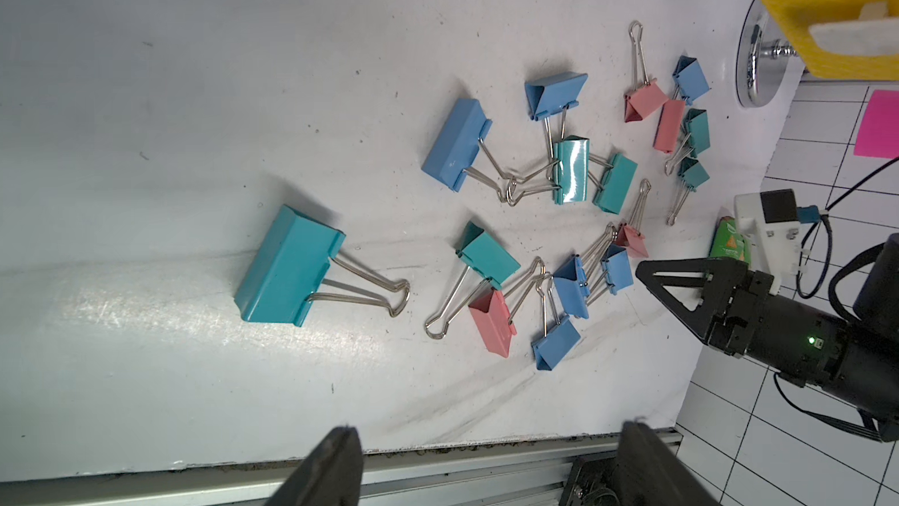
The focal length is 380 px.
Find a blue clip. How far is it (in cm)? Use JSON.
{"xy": [454, 152], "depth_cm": 24.0}
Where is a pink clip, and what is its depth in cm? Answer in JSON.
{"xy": [488, 307], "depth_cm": 29.3}
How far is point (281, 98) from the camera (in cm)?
18.5
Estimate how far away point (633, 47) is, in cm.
36.4
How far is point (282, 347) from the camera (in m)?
0.21
